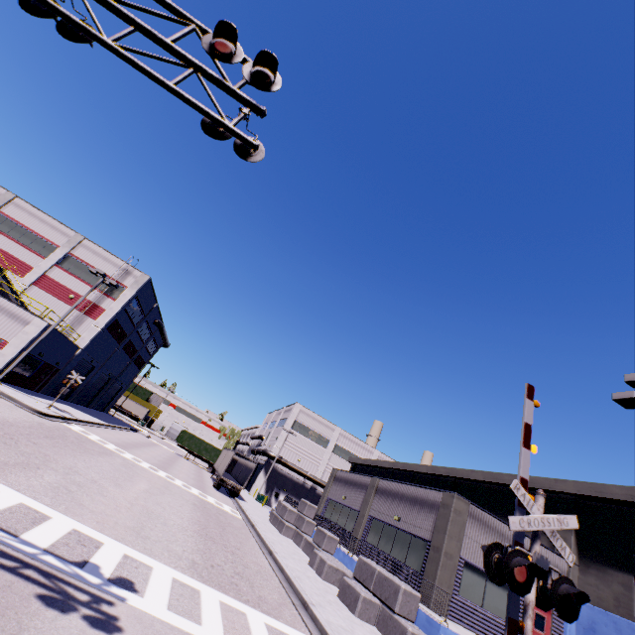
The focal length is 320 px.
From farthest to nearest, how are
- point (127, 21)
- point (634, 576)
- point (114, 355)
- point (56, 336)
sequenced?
point (114, 355), point (56, 336), point (634, 576), point (127, 21)

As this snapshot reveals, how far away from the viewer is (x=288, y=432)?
1887 inches

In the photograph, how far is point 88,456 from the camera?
648 inches

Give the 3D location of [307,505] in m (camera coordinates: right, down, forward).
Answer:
(-0.84, 15.17, 25.62)

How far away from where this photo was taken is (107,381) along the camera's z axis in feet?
144

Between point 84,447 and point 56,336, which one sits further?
point 56,336

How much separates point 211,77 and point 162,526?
14220mm

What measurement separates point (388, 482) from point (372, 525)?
2.89 m

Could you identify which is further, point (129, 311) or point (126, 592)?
point (129, 311)

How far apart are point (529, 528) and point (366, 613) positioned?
10480 mm

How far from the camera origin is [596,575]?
651 inches

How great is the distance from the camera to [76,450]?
16.3 m

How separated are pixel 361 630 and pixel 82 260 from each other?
39520 mm

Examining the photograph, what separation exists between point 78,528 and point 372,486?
776 inches

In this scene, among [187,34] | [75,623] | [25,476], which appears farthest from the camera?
[25,476]

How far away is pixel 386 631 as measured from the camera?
12.4 meters

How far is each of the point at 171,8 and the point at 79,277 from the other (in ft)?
117

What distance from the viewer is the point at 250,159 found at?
22.8ft

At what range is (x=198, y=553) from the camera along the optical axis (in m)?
11.2

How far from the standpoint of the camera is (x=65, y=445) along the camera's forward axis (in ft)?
52.8

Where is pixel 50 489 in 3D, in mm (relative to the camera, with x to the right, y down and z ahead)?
(-8099, 5214, 9617)

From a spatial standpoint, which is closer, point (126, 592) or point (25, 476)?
point (126, 592)

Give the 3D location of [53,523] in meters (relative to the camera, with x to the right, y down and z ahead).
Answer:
(-6.43, 5.00, 7.71)
